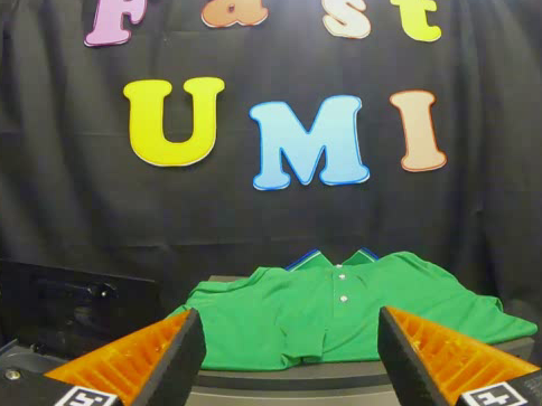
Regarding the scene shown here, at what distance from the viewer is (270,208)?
111.4 cm

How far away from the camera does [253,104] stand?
3.645 feet

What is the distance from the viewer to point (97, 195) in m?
1.062

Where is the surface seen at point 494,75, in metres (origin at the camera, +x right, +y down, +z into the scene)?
(0.731, -0.463, 0.972)

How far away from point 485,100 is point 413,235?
57.1 cm

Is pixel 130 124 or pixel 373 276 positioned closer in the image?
pixel 373 276

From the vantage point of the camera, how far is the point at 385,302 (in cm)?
42.1

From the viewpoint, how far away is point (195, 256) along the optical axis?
1.110 metres

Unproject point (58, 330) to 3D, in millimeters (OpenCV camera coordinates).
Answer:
(-405, 291, 578)

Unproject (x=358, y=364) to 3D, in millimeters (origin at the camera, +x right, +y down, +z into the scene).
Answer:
(80, 180, 315)

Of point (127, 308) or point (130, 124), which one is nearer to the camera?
point (127, 308)

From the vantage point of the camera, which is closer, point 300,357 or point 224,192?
point 300,357

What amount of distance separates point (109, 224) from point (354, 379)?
971 millimetres

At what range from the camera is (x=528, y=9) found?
797 millimetres

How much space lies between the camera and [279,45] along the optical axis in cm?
109.7

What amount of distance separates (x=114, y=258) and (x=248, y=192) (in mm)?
486

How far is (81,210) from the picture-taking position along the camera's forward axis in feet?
3.440

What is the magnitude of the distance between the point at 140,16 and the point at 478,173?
1.301 m

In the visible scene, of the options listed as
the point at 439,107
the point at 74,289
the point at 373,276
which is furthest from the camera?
the point at 439,107

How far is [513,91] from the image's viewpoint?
911mm

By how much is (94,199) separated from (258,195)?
20.34 inches

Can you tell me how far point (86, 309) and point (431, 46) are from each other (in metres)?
1.306

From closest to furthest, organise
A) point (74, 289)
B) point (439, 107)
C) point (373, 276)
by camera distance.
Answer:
point (373, 276) < point (74, 289) < point (439, 107)
